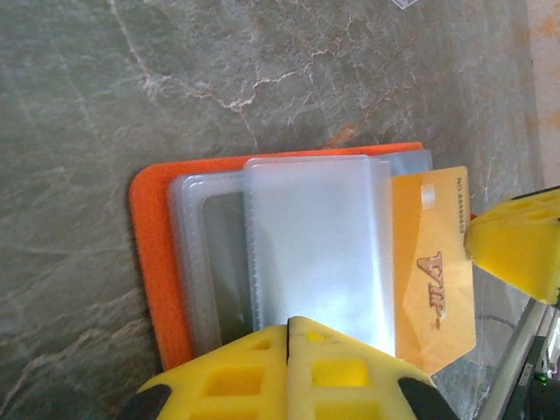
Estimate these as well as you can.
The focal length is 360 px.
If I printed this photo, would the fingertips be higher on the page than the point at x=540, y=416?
Yes.
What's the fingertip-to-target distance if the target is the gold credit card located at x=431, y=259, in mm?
Right now, the gold credit card located at x=431, y=259 is 81 mm from the gripper tips.
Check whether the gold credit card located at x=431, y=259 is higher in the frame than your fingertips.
Yes.
